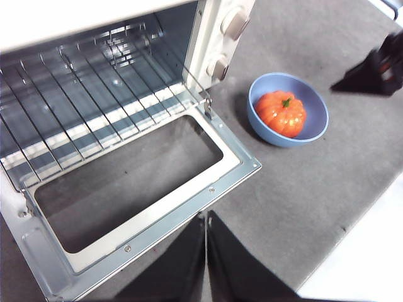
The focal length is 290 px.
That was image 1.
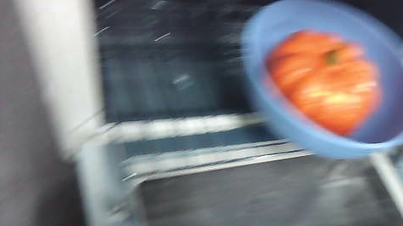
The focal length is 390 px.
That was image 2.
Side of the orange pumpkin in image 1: right.
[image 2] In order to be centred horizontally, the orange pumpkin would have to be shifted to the left.
